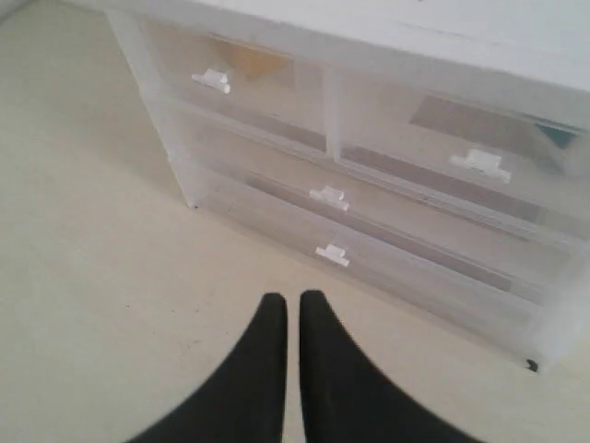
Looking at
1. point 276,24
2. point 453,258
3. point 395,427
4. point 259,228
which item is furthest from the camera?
point 259,228

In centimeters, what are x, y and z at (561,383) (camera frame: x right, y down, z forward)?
(19.0, 12.7, 32.5)

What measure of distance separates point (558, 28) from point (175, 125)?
284mm

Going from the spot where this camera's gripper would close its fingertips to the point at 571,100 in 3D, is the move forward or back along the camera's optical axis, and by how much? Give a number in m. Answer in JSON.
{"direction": "forward", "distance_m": 0.061}

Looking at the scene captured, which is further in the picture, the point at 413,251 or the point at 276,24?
the point at 413,251

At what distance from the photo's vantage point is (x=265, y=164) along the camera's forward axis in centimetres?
35.5

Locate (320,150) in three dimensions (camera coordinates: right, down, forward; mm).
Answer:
(17, -35, 298)

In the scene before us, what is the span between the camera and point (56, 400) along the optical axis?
0.36m

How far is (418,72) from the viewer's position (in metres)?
0.20

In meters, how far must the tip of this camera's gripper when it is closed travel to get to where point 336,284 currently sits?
0.28

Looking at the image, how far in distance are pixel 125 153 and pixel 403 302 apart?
1.167ft

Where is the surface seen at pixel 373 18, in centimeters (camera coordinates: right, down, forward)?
(4.0, -9.2, 22.7)

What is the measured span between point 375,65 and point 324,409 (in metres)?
0.18

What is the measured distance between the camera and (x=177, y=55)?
1.015 ft

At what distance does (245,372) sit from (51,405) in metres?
0.36

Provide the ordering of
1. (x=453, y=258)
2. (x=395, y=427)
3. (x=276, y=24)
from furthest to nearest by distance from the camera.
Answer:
(x=453, y=258) → (x=276, y=24) → (x=395, y=427)

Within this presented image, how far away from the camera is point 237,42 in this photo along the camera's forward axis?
0.832ft

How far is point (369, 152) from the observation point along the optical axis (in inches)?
10.94

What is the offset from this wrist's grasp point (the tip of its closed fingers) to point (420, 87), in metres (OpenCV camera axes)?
(0.059, -0.085, 0.089)

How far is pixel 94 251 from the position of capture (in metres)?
0.45

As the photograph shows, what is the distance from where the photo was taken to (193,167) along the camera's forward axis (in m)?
0.43

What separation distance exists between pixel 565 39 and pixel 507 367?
23.7cm

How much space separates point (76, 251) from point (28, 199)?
0.351 ft

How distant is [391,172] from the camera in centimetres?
27.9

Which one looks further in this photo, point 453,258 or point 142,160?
point 142,160

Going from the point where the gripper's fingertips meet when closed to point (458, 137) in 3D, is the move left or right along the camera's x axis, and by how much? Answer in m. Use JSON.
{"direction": "right", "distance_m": 0.086}

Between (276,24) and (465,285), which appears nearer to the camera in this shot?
(276,24)
